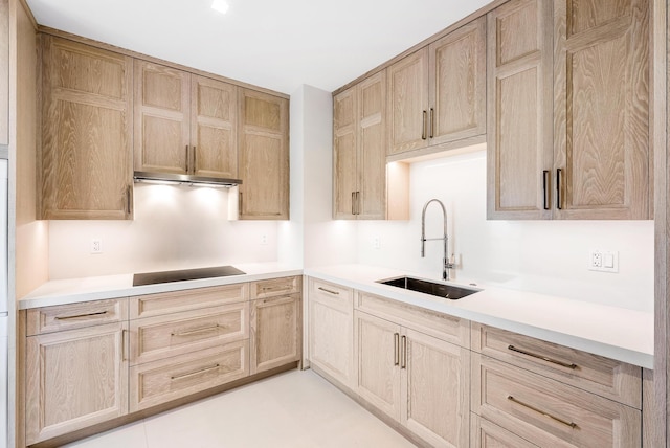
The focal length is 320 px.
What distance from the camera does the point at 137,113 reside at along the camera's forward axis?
7.55 ft

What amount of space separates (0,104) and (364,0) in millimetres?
1963

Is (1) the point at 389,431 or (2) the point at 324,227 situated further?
(2) the point at 324,227

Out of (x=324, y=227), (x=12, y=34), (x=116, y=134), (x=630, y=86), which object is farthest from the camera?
(x=324, y=227)

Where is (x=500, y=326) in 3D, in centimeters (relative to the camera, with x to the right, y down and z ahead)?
(74, 46, 142)

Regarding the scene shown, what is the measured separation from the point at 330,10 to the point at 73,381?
2641 mm

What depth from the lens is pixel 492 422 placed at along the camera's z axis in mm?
1472

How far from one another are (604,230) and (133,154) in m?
2.96

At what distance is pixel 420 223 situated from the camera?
8.38 ft

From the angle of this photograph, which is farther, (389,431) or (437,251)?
(437,251)

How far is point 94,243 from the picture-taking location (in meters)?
2.37

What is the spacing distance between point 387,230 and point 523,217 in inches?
51.4

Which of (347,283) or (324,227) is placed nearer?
(347,283)

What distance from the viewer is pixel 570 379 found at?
48.4 inches

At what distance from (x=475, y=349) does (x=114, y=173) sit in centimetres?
253

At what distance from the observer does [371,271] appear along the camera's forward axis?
2.66 m

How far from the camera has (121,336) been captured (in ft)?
6.55

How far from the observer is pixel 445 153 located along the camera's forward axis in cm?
215

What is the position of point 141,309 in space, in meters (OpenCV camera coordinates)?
(-1.27, 0.56, 2.07)

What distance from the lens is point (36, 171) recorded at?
1.96 m

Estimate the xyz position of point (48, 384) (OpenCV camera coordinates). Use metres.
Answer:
(-1.64, 0.92, 1.81)

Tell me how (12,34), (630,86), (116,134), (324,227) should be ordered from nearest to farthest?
(630,86) → (12,34) → (116,134) → (324,227)

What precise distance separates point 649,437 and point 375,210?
1.83 m
